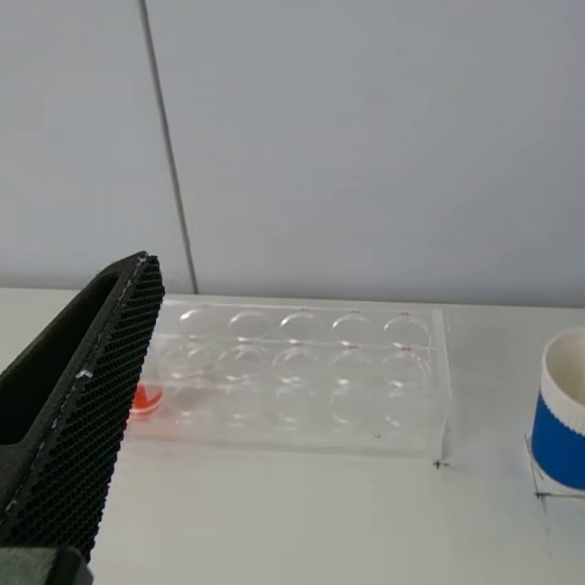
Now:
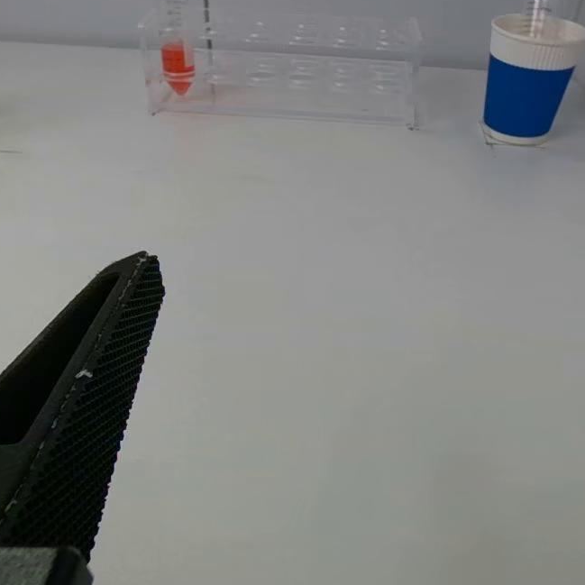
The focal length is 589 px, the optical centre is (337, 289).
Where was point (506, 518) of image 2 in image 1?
out of view
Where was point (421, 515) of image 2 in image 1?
out of view
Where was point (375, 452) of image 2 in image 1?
out of view
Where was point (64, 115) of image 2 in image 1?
hidden
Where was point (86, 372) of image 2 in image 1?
on the gripper
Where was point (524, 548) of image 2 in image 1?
out of view
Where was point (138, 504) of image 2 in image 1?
out of view
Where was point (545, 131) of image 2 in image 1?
out of view
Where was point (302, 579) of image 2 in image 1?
out of view
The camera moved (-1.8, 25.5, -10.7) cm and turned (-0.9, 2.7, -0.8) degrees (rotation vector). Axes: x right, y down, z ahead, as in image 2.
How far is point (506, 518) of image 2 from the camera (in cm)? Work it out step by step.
In image 1: out of view, so can't triangulate
Depth by eye: about 23.2 cm
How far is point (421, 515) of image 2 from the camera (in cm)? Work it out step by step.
In image 1: out of view, so can't triangulate
Depth by eye: about 23.1 cm
